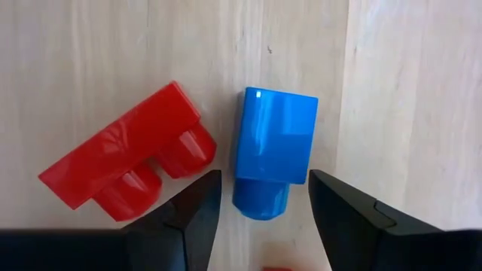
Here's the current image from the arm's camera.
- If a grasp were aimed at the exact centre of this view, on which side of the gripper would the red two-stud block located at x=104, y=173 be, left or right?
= left
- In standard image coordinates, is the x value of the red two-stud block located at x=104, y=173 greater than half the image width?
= no
